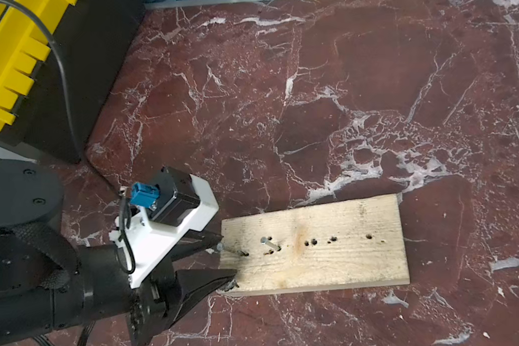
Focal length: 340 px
<question>Please estimate the real-world length of the wooden board seen at (358, 254), taking its longest visible dimension. (Unit: cm)</question>
<answer>19.9 cm</answer>
